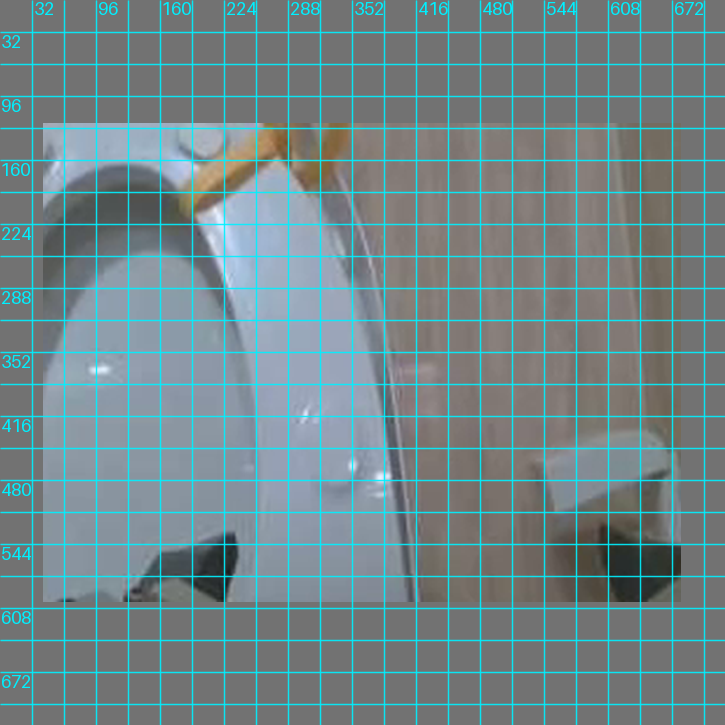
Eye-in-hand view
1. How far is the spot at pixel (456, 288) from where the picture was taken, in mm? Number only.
821
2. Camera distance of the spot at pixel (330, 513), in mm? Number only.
426
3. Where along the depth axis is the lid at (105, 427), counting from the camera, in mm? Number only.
543
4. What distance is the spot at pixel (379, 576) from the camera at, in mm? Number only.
406
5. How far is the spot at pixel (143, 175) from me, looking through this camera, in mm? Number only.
554
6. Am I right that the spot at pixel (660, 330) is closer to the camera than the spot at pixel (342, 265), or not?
No.
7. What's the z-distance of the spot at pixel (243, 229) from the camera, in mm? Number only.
522
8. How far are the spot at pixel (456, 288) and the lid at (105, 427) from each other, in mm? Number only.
409
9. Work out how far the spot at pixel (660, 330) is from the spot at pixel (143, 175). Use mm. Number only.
551
